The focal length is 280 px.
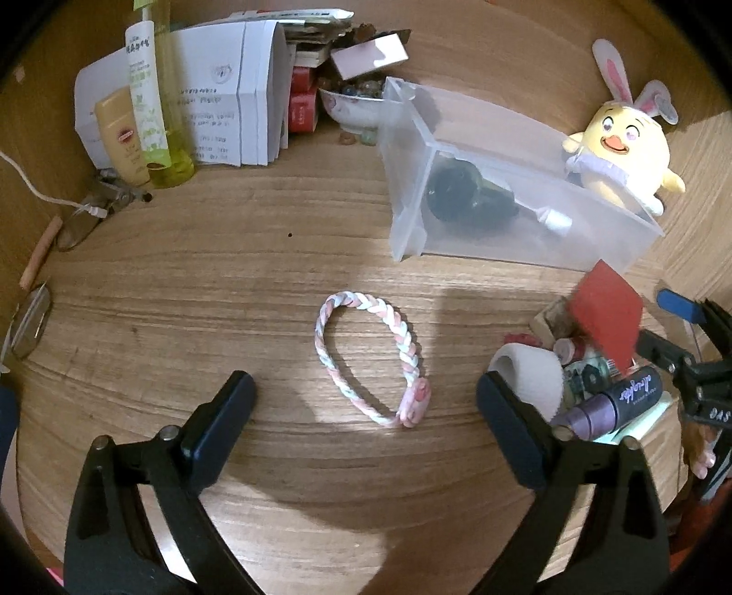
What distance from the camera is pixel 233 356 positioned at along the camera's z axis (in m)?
0.12

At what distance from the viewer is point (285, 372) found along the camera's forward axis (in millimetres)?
123

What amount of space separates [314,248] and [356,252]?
26 mm

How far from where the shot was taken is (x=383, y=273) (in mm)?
165

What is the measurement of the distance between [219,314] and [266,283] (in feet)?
0.10

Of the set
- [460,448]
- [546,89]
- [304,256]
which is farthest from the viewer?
[546,89]

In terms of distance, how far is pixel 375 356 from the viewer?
0.13 metres

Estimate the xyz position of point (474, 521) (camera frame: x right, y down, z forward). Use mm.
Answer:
(49, 101, 89)

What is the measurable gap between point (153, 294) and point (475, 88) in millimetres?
423

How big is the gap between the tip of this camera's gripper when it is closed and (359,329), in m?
0.02

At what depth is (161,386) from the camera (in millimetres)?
107

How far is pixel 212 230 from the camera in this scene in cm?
17.0

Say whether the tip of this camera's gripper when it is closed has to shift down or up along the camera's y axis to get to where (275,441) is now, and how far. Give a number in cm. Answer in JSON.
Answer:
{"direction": "down", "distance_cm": 2.7}

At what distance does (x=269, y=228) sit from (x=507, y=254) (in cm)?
16.5

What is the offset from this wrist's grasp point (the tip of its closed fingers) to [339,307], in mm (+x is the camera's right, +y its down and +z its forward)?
(-14, -29, 17)

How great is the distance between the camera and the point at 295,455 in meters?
0.10

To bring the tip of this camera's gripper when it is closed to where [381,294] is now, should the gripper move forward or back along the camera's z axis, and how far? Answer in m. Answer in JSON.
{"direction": "forward", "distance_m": 0.025}

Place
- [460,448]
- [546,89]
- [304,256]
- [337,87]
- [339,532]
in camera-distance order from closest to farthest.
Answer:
[339,532] < [460,448] < [304,256] < [337,87] < [546,89]

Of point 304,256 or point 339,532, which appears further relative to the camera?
point 304,256

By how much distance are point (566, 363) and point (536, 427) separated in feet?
0.28

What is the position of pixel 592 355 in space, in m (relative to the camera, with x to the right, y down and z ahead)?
(0.136, 0.036, 0.126)

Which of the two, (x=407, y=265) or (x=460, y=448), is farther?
(x=407, y=265)

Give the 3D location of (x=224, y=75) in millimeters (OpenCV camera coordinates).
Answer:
(-108, -169, 145)

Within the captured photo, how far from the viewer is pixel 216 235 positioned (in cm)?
16.7

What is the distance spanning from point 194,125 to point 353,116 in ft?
0.51

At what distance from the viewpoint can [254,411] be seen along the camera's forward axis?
110 mm

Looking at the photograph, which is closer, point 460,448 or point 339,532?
point 339,532
